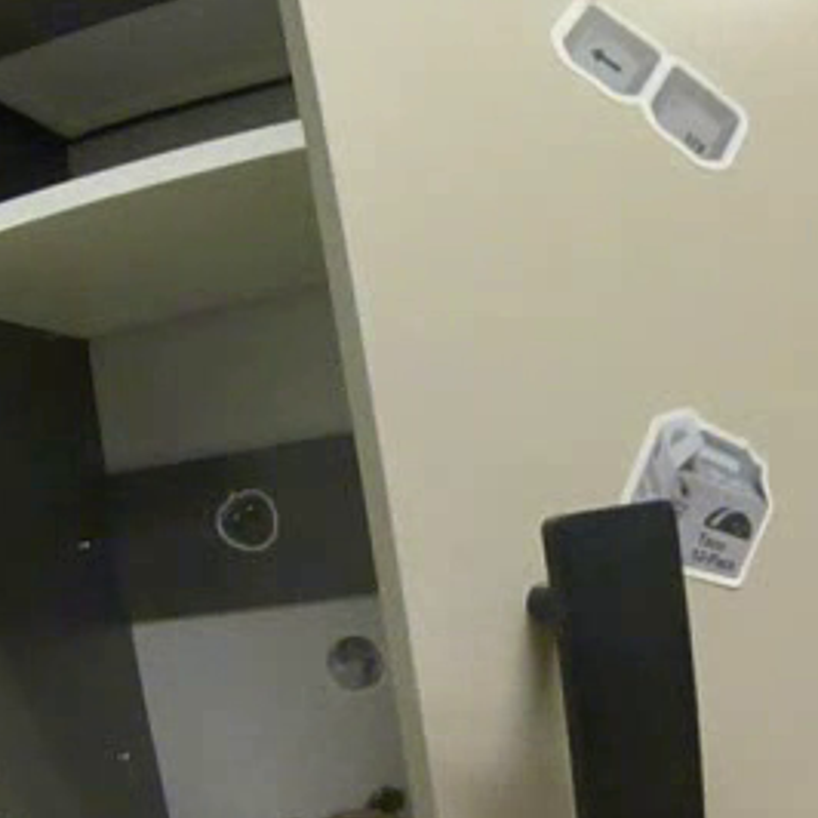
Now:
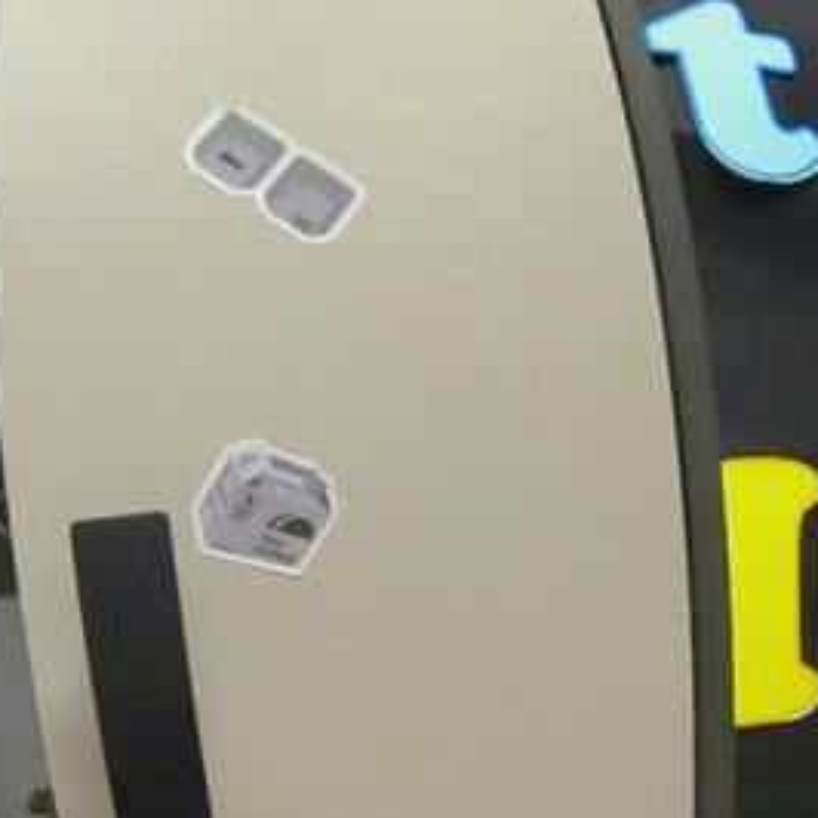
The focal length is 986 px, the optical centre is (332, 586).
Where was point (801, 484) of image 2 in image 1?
out of view
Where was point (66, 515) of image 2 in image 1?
moved
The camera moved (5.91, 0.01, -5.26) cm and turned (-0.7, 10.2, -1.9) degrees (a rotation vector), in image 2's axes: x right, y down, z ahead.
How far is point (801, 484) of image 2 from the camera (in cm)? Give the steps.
In image 1: out of view, so can't triangulate
Depth by eye ≈ 97.9 cm
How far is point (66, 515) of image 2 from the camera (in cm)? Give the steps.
In image 1: it moved, so can't triangulate
Depth by eye ≈ 31.3 cm
